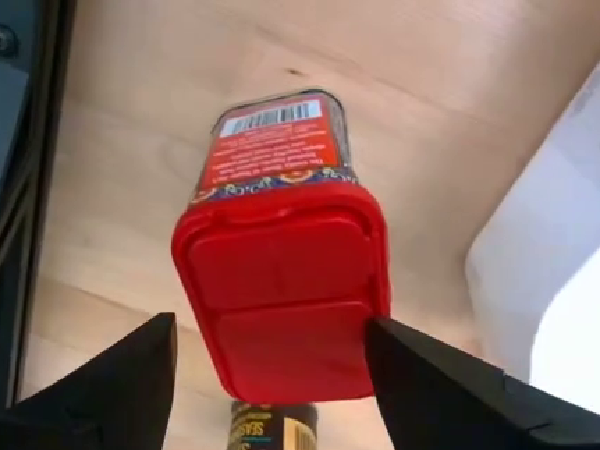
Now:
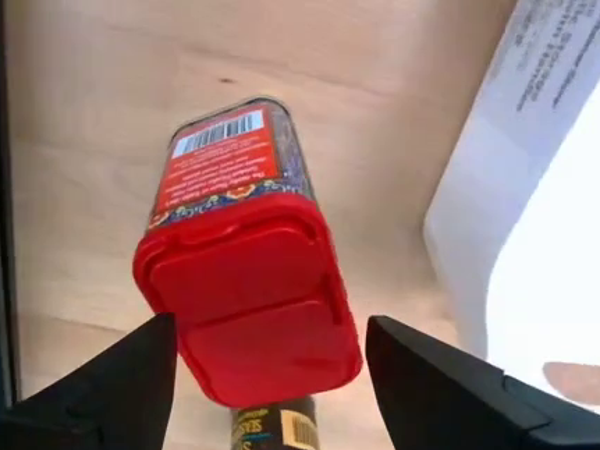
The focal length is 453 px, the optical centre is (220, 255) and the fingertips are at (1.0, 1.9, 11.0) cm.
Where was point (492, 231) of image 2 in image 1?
[549, 272]
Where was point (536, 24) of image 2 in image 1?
out of view
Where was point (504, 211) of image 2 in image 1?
[568, 251]
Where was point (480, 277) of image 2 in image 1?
[531, 315]
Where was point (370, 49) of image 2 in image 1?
[447, 63]
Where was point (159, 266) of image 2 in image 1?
[200, 243]
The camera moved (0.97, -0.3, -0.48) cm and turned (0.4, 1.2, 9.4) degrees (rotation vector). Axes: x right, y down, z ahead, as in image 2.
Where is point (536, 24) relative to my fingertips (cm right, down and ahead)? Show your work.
Match in image 1: out of view, so can't triangulate
Depth ≈ 12.8 cm
Right of the camera ≈ 9.1 cm
Down from the camera ≈ -6.6 cm
Offset = (right, down, depth) − fingertips = (9.1, -6.6, 12.8) − (1.0, 1.9, 11.0) = (8.1, -8.5, 1.8) cm
Between the fingers? no
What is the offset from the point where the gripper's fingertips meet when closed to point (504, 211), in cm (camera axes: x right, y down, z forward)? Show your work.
Match in image 1: (568, 251)
Lens distortion: small
Corrected for the turn = (568, 251) rotated by (-0.4, -1.2, -9.4) degrees = (548, 199)
Shift in x = 548 − 504 = 44 px
Pixels from centre = 548 − 220 = 328 px
Depth = (focal length × move right − pixels from centre × move ahead) / shift = (453 × 0.97 − 328 × (-0.48)) / 44 = (439.41 − (-157.44)) / 44 = 596.85 / 44 = 13.6 cm
Right of the camera ≈ 8.7 cm
Down from the camera ≈ -1.4 cm
Offset = (right, down, depth) − fingertips = (8.7, -1.4, 13.6) − (1.0, 1.9, 11.0) = (7.7, -3.3, 2.6) cm
Between the fingers? no
